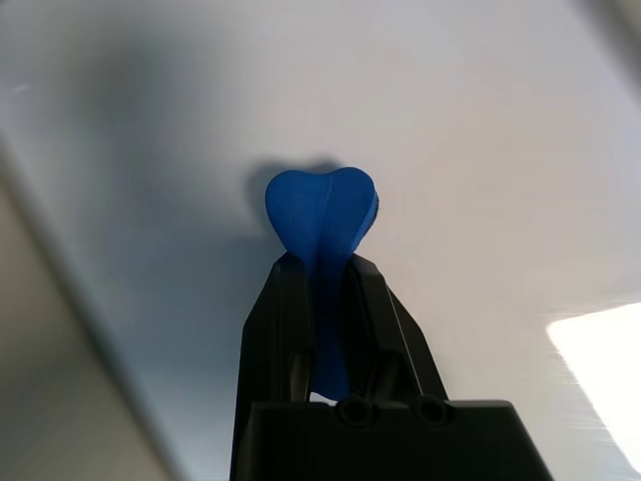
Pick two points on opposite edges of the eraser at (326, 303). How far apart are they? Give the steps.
True span ≈ 7.3 cm
Endpoints: (320, 174), (332, 398)
Span in pixels = √((332 - 320)² + (398 - 174)²) = 224 px
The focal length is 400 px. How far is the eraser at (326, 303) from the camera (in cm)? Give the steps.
Distance = focal length · true span / span in pixels = 400 · 7.3 / 224 = 13.0 cm
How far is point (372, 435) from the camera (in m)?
0.063
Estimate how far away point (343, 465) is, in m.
0.058
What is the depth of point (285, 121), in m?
0.143
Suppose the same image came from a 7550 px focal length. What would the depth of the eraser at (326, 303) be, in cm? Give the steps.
Distance = focal length · true span / span in pixels = 7550 · 7.3 / 224 = 246.0 cm
